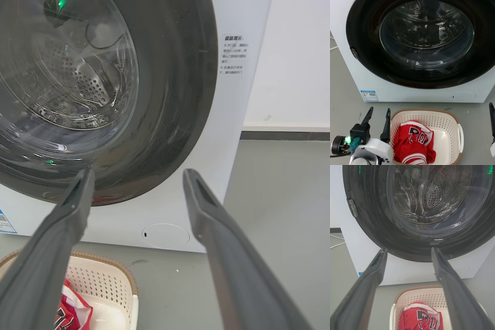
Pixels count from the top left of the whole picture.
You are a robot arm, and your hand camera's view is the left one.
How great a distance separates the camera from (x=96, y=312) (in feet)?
1.625

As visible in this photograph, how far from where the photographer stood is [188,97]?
0.299m

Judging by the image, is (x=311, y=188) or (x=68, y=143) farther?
(x=311, y=188)

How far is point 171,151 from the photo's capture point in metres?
0.349

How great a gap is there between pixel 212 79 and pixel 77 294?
0.494m

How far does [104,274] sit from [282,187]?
0.662m

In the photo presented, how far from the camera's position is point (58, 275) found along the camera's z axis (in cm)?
6.9

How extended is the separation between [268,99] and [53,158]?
2.824 feet

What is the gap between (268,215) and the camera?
74.1cm

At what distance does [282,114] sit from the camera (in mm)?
994

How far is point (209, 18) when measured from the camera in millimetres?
242

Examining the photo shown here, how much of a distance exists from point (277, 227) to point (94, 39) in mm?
683

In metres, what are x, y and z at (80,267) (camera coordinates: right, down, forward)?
(-0.181, 0.219, 0.467)

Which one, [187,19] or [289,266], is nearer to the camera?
[187,19]

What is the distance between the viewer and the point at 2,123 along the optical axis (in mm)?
384

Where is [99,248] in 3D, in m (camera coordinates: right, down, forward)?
(-0.186, 0.238, 0.627)

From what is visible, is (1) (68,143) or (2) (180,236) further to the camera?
(2) (180,236)
